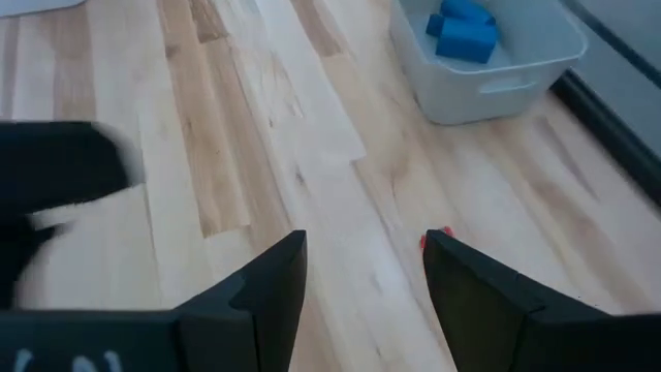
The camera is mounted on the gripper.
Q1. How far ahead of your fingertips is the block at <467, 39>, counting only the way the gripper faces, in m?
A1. 0.310 m

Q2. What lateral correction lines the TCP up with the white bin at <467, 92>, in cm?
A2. right 10.9 cm

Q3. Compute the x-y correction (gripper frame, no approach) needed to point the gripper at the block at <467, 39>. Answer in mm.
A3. right 135 mm / up 80 mm

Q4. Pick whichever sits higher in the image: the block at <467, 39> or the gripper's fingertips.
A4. the block at <467, 39>

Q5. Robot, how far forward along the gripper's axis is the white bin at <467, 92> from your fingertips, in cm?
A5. 22.1 cm

